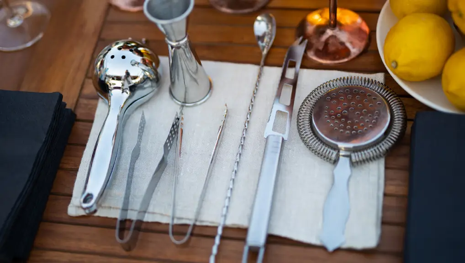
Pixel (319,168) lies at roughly 63 centimeters from the camera.
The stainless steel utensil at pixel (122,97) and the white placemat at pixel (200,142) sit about 9 centimeters from each other.
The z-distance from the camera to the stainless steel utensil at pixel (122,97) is 67 centimeters.
